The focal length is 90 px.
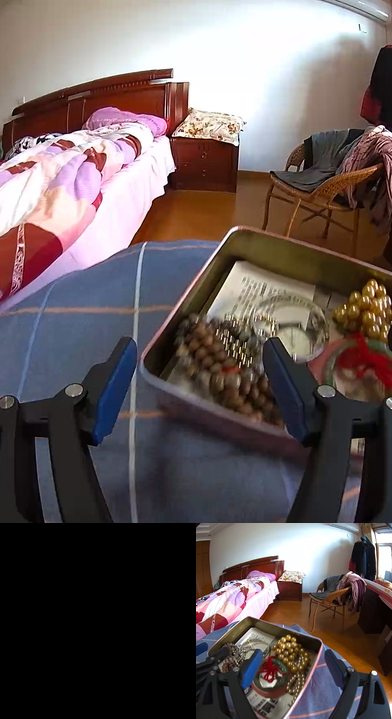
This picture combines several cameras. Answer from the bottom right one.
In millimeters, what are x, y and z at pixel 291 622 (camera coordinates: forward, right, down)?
(1383, -44, 21)

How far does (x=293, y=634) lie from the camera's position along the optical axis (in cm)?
17.5

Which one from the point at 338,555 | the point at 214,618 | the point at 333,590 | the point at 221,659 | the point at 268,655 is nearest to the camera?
the point at 221,659

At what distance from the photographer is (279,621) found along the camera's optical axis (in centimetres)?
140.7

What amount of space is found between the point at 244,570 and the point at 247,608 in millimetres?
1738

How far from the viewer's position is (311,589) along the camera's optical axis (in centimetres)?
223.3

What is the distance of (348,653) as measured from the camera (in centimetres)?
86.2

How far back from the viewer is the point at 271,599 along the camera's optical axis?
1.535m

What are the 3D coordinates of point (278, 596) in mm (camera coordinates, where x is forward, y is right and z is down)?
(2013, -337, -538)

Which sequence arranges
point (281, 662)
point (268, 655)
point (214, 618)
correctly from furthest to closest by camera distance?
point (214, 618)
point (268, 655)
point (281, 662)

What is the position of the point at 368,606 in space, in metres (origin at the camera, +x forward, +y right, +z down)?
(0.993, 1.058, -0.222)

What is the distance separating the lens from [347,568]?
1.781 metres

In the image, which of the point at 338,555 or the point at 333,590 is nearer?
the point at 333,590

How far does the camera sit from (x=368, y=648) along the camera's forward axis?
0.874 meters

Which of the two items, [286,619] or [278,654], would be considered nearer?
[278,654]

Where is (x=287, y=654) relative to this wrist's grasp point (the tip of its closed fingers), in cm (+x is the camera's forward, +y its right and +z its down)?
(2.6, -1.1, 1.5)

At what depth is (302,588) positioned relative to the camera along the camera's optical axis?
2.241 meters

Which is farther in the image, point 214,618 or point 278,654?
point 214,618

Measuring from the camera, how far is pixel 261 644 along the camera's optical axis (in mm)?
202

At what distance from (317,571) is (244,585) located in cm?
172.3

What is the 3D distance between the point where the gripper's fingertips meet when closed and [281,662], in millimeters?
33

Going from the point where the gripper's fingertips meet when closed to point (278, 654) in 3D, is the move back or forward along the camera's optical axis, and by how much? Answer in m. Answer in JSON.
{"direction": "forward", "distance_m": 0.025}

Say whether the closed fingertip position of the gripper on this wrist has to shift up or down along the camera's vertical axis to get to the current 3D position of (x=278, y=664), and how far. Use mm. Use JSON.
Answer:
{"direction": "down", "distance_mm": 27}

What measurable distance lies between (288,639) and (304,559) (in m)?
2.249

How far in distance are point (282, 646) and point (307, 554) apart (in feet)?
7.532

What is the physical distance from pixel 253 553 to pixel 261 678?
2667 mm

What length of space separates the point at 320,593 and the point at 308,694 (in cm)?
119.3
